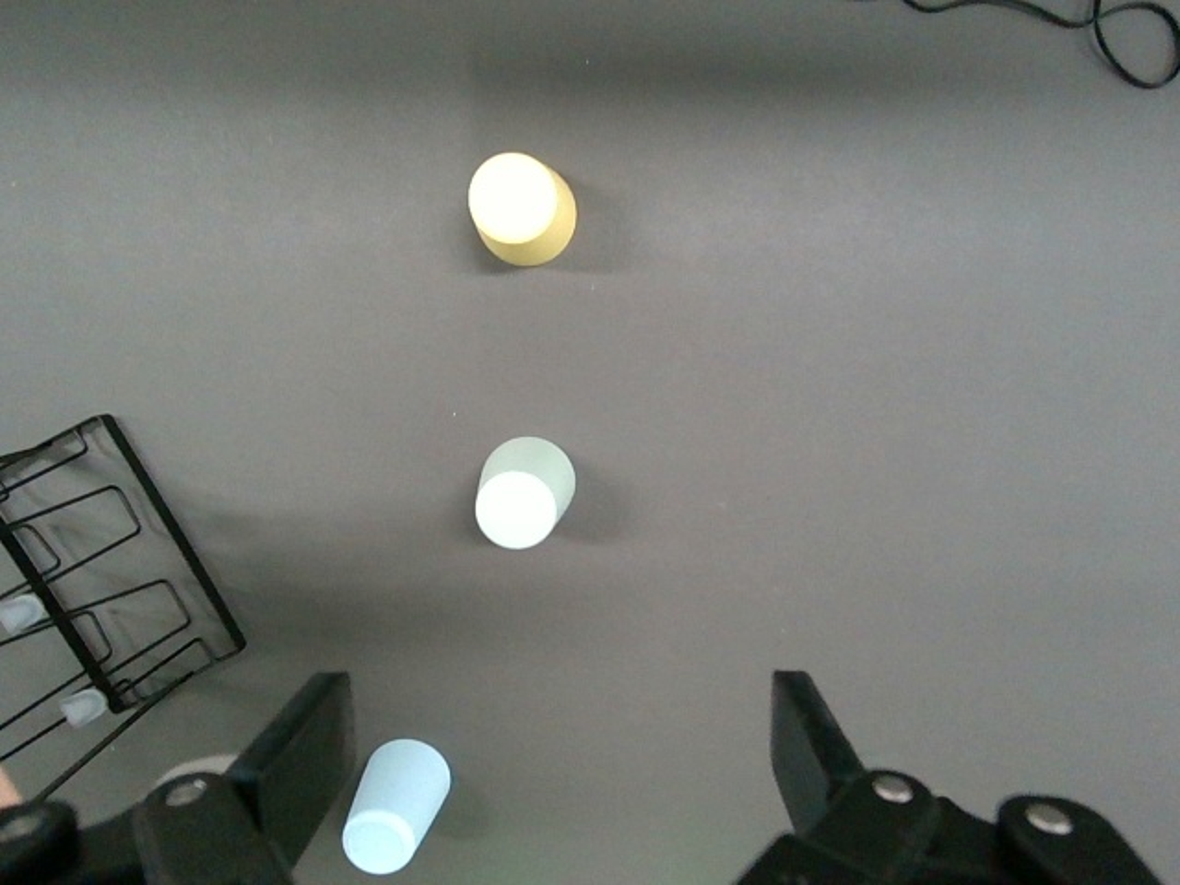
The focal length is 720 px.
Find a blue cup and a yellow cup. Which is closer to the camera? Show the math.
Blue cup: pixel (395, 810), depth ≈ 55.3 cm
Yellow cup: pixel (520, 209), depth ≈ 45.0 cm
Compare the depths: 45.0 < 55.3
Closer to the camera: yellow cup
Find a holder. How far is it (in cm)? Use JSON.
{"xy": [93, 574], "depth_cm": 60.3}
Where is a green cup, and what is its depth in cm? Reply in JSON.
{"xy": [520, 496], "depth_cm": 49.0}
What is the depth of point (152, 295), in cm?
55.9
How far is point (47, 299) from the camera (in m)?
0.561
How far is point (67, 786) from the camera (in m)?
0.643
